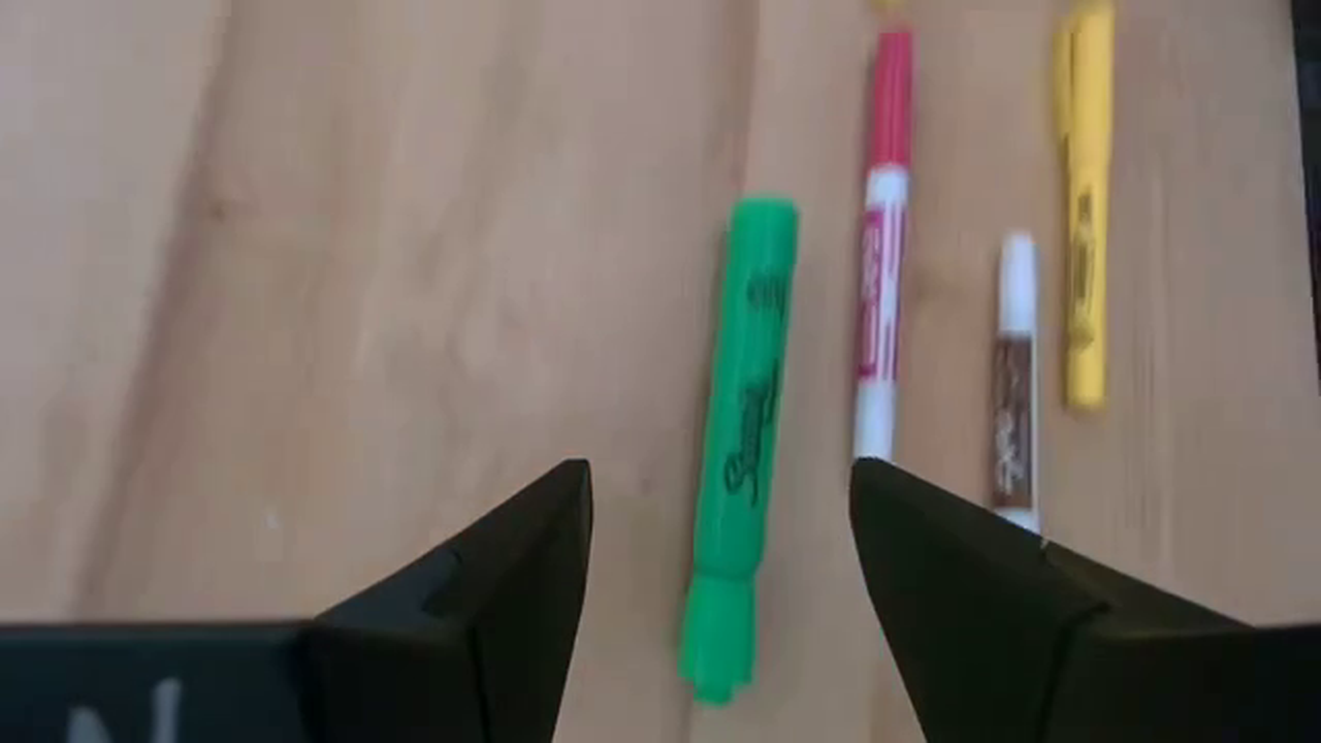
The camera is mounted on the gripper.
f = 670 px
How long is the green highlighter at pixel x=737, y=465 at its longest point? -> 12.1 centimeters
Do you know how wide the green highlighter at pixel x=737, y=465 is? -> 1.7 centimeters
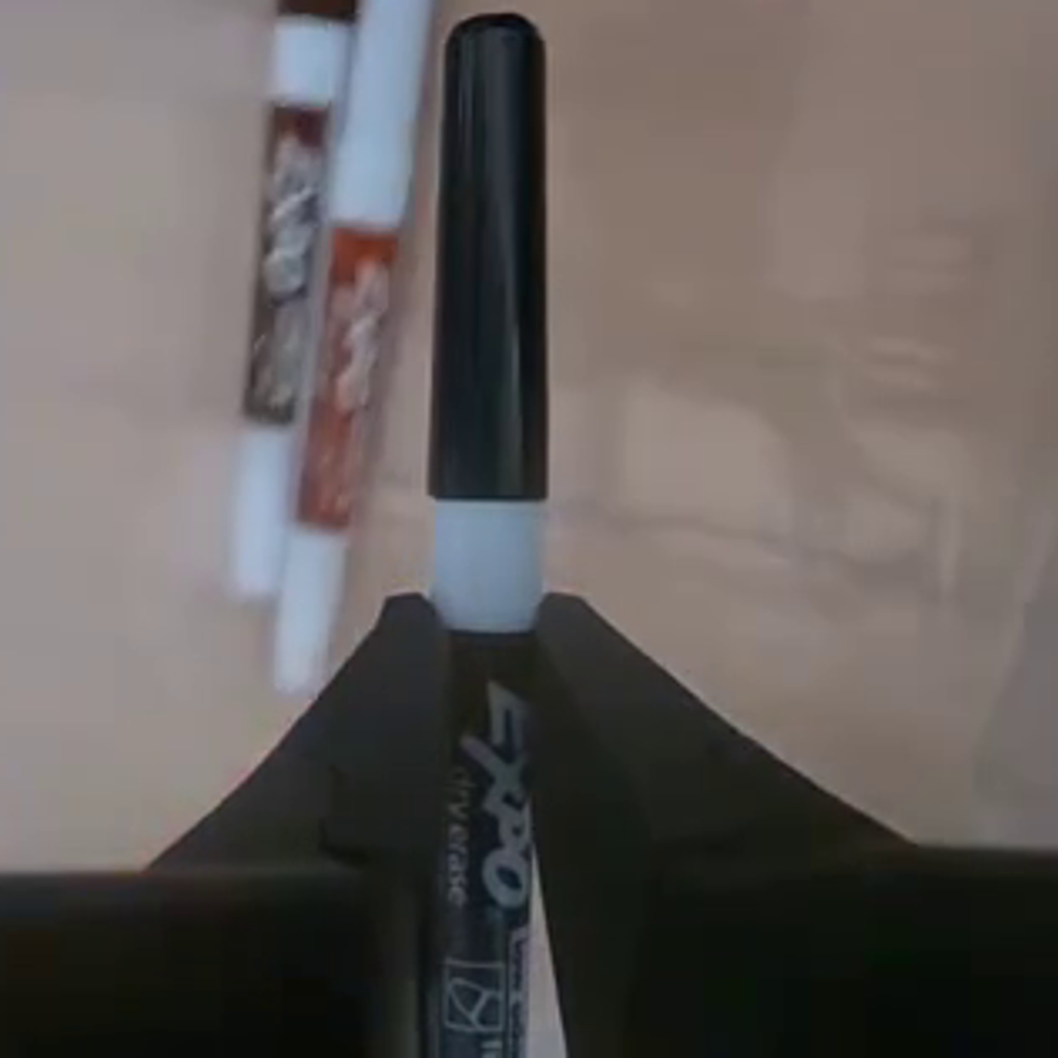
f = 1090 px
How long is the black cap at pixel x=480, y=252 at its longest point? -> 4.6 centimeters
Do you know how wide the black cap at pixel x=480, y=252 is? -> 1.0 centimeters
